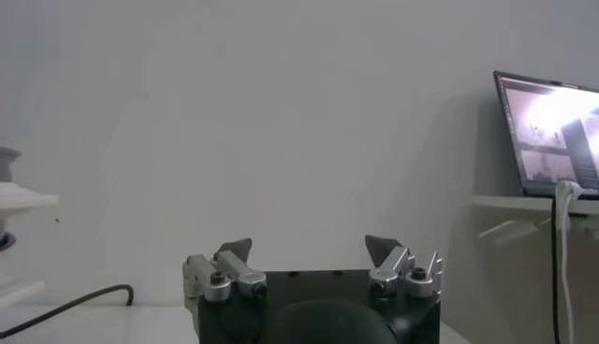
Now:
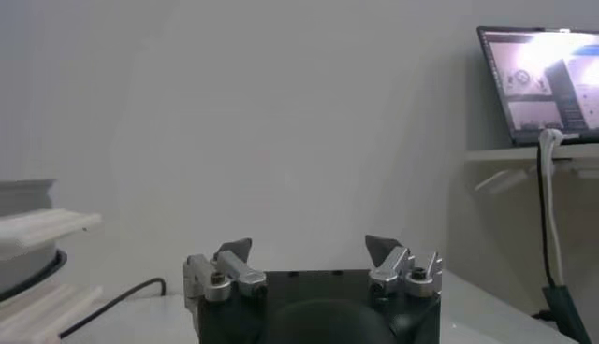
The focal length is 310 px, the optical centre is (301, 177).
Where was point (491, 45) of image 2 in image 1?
[507, 91]
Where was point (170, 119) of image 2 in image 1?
[171, 119]
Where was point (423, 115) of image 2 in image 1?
[432, 152]
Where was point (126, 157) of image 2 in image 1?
[118, 151]
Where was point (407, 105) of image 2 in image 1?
[417, 140]
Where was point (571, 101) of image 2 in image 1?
[586, 158]
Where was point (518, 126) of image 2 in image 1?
[530, 177]
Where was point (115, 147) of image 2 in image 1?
[108, 139]
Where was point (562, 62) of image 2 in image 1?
[578, 118]
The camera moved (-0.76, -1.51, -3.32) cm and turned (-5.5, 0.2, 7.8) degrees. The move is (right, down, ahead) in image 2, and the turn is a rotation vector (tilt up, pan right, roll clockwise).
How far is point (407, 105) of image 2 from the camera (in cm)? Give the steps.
In image 1: (417, 140)
Lens distortion: small
Without the rotation = (417, 140) rotated by (5.5, -0.2, -7.8) degrees = (410, 94)
Shift in y = 94 - 105 = -11 px
Pixels from centre = 94 - 177 = -83 px
Depth = (focal length × move down - pixels from centre × move ahead) / shift = (310 × (-1.51) - (-83) × (-3.32)) / (-11) = (-468.1 - 275.56) / (-11) = -743.66 / (-11) = 67.6 cm
